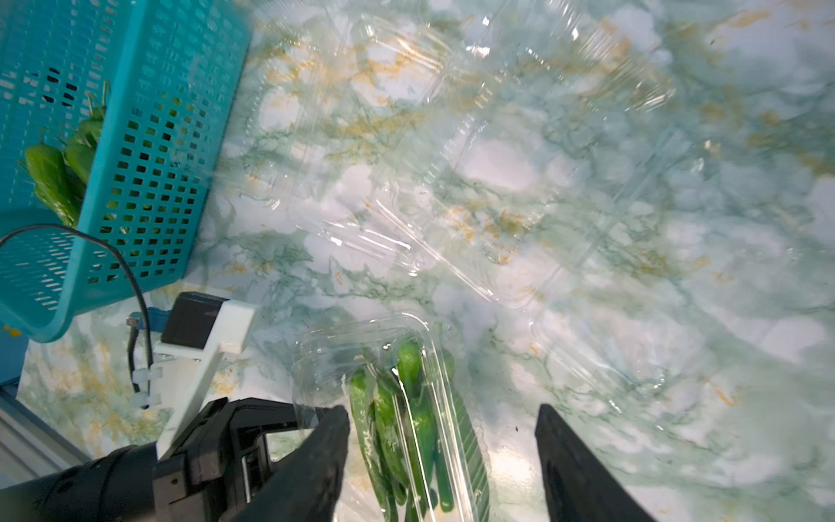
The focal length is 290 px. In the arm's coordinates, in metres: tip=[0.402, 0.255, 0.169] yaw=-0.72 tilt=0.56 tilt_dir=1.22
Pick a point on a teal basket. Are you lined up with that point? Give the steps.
Teal basket: pixel (166, 49)
Where the gripper would land: (473, 332)
Offset right in the image ≈ -0.258 m
Offset up in the image ≈ 0.225 m
Image right, in the arm's axes = (cos(yaw), sin(yaw)) = (cos(-0.72), sin(-0.72)) = (0.752, -0.659)
Image up, in the arm's axes = (-sin(yaw), cos(yaw)) = (0.659, 0.752)
Move = offset right · image right + offset up · image up = -0.258 · (0.752, -0.659) + 0.225 · (0.659, 0.752) = (-0.046, 0.339) m
New position = tip + move = (0.402, 0.255) + (-0.046, 0.339) = (0.356, 0.594) m
Length of the move = √((-0.046)² + 0.339²) = 0.342 m
Lined up (within 0.02 m)? 0.342 ≥ 0.02, so no
